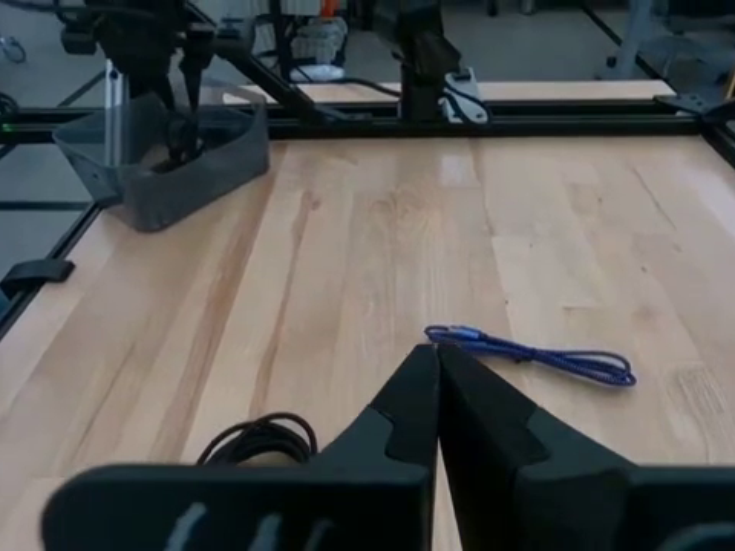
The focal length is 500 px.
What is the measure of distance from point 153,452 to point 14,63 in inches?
155.69

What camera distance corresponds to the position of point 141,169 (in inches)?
18.50

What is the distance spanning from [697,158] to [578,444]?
2.120ft

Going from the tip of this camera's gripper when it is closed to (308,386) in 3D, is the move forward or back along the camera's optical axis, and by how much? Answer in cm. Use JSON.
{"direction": "forward", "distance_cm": 25.3}

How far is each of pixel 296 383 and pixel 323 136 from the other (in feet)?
1.254

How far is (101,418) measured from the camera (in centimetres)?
35.0

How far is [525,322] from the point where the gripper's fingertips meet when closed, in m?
0.309

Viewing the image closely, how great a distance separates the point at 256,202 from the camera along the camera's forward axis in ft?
1.787

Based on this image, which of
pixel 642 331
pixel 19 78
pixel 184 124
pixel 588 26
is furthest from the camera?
pixel 588 26

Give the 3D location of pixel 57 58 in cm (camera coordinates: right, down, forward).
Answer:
(-205.7, -143.8, 334.4)

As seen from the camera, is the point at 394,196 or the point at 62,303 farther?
the point at 394,196

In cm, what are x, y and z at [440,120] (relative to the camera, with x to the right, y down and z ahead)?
(9.3, -19.8, 63.1)

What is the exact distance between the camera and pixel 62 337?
41.0 cm

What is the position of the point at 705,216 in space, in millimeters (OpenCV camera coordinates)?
(340, -60, 486)

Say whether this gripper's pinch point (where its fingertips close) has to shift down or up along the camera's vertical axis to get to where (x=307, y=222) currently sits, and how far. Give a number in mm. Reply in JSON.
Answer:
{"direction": "up", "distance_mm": 73}

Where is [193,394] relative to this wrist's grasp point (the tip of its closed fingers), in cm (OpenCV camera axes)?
(-14.0, 6.6, 25.3)

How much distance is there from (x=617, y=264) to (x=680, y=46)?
126.72 inches

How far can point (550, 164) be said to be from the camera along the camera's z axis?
57.5 centimetres

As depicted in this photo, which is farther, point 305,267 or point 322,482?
point 305,267

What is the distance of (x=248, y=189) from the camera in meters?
0.567

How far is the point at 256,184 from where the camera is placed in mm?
572

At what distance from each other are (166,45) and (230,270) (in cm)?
23.4

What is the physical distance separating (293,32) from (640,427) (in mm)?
2619

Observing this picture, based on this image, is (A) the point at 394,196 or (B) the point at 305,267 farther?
(A) the point at 394,196

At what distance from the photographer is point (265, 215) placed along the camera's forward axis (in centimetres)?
52.6

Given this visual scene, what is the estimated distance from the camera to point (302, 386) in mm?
361

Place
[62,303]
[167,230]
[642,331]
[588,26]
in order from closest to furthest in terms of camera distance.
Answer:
1. [642,331]
2. [62,303]
3. [167,230]
4. [588,26]
